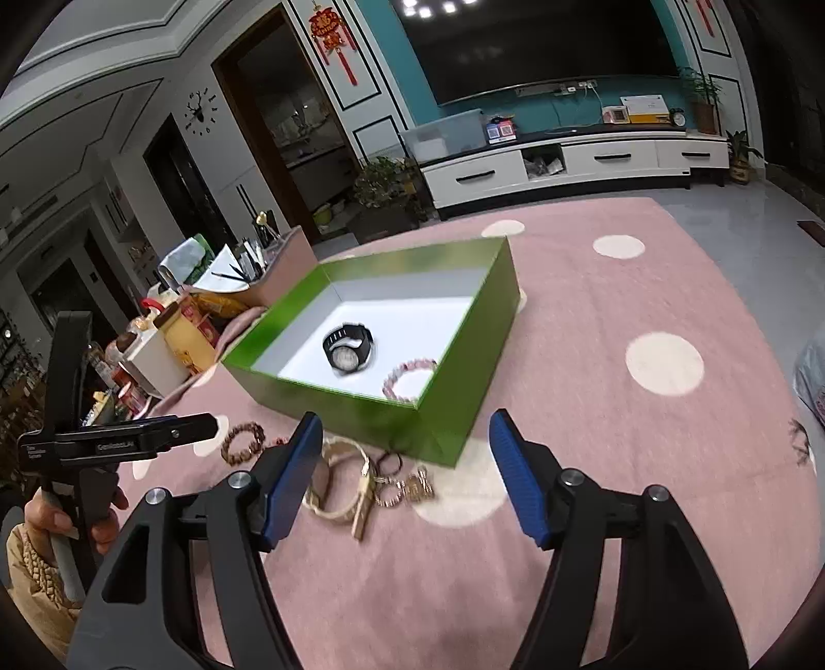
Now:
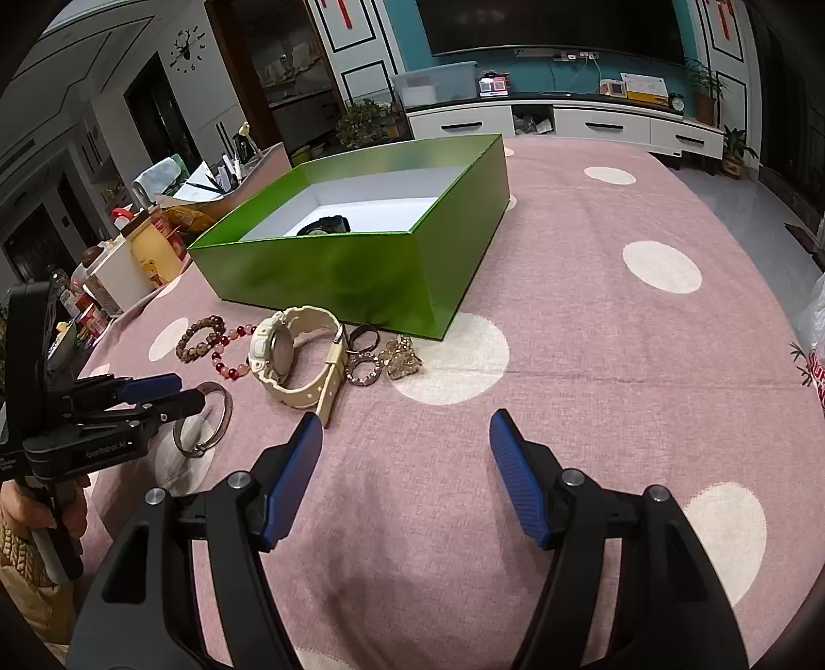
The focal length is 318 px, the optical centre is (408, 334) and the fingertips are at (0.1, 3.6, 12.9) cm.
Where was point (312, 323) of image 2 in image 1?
[343, 449]
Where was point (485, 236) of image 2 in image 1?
[495, 351]
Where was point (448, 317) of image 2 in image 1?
[460, 443]
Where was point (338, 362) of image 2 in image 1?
[367, 490]
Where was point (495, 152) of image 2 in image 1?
[502, 261]
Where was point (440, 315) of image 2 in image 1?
[452, 443]
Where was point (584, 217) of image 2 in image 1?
[591, 314]
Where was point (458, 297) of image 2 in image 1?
[469, 422]
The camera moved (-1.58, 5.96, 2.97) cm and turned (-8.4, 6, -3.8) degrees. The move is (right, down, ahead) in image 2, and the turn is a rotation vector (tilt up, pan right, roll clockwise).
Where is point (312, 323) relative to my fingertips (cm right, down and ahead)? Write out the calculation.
In image 1: (343, 449)
Lens distortion: too large to triangulate
Depth by eye ≈ 21.3 cm
Right of the camera ≈ -6.6 cm
Down from the camera ≈ -0.8 cm
Offset = (right, down, depth) − fingertips = (-6.6, -0.8, 21.3) − (0.1, 3.6, 12.9) = (-6.7, -4.4, 8.4) cm
Between the fingers? no
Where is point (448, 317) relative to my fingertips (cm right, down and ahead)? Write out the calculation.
In image 1: (460, 443)
Lens distortion: too large to triangulate
Depth by eye ≈ 19.4 cm
Right of the camera = (x − centre x) × depth / focal length = (448 − 408) × 19.4 / 318 = 2.4 cm
Down from the camera = (y − centre y) × depth / focal length = (317 − 334) × 19.4 / 318 = -1.0 cm
Offset = (right, down, depth) − fingertips = (2.4, -1.0, 19.4) − (0.1, 3.6, 12.9) = (2.3, -4.6, 6.5) cm
Between the fingers? no
